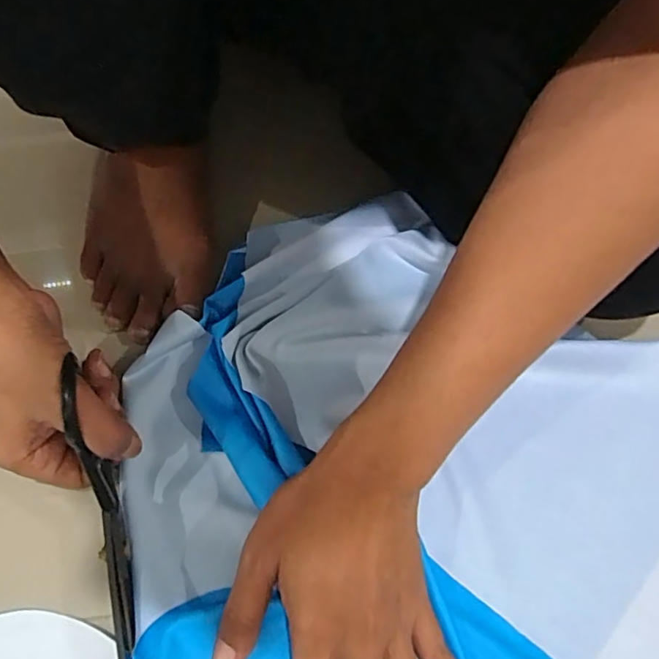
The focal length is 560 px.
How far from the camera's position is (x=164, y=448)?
14.23 inches

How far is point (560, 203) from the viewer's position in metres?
0.291

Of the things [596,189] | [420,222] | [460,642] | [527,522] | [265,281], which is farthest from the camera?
[420,222]

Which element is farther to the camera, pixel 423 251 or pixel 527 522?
pixel 423 251

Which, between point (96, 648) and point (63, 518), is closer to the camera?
point (96, 648)

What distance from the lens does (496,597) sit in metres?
0.348

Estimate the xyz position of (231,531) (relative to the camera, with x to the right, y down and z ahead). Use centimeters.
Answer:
(-6.3, 12.8, 33.9)

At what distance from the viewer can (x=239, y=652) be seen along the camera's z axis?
293 millimetres

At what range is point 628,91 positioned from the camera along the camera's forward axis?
286mm

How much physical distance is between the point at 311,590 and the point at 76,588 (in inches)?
5.72

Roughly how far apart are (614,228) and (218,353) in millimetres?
236

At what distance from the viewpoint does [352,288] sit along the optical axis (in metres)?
0.433

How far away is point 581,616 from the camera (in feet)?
1.151

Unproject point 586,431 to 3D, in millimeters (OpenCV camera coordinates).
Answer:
(169, 72, 414)

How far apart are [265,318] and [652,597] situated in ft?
0.969

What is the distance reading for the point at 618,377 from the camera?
436 mm

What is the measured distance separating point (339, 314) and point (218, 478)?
0.149 metres

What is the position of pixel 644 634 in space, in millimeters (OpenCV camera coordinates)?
(179, 179, 350)

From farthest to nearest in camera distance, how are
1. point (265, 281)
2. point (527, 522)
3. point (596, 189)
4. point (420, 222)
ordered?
point (420, 222)
point (265, 281)
point (527, 522)
point (596, 189)

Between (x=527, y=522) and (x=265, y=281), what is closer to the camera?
(x=527, y=522)

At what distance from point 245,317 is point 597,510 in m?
0.264

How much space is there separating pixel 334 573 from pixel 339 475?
0.169 ft

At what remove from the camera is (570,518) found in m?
0.384
